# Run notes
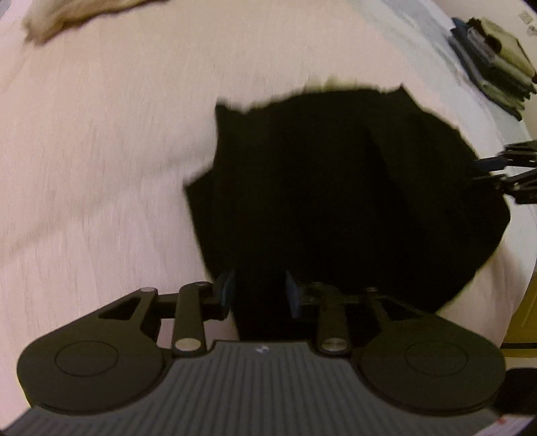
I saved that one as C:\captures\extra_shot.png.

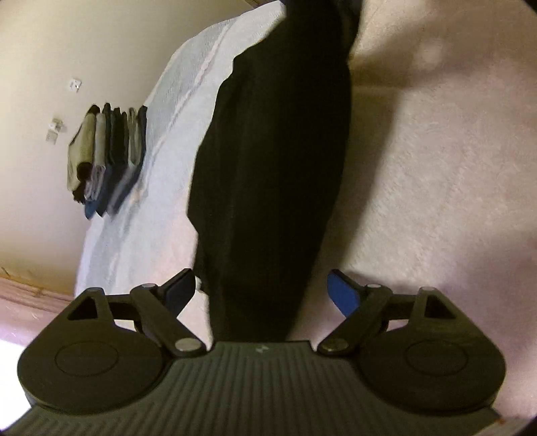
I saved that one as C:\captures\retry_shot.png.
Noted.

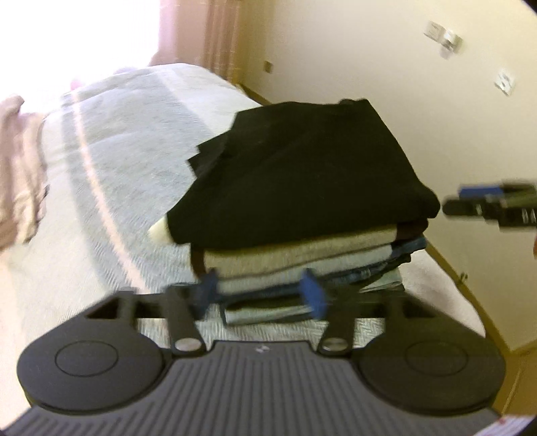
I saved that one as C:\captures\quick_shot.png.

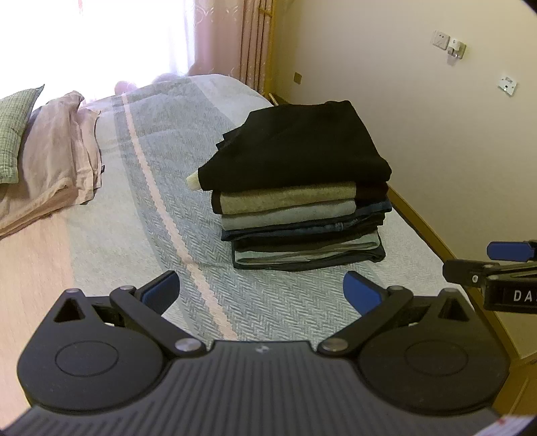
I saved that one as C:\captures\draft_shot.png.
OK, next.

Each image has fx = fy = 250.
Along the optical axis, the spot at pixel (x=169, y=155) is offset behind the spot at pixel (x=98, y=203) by 13 cm.
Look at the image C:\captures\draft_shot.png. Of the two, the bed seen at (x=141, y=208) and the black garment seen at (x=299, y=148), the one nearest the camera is the black garment.
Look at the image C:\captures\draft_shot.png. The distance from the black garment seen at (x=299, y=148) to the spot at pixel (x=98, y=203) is 52 cm.
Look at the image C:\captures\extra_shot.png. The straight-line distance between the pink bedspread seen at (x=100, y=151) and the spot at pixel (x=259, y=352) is 23 cm.
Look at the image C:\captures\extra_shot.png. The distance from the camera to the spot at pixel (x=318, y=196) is 21 cm.
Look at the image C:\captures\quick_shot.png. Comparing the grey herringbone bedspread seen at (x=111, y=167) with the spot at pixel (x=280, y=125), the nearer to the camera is the spot at pixel (x=280, y=125).
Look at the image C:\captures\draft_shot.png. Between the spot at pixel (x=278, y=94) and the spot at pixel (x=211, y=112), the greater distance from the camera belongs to the spot at pixel (x=278, y=94).
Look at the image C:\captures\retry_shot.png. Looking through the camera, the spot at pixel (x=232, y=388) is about 5 cm away.
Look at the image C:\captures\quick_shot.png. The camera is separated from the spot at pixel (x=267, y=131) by 29 cm.
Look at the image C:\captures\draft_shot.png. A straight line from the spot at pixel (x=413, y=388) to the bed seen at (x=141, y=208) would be 62 cm long.
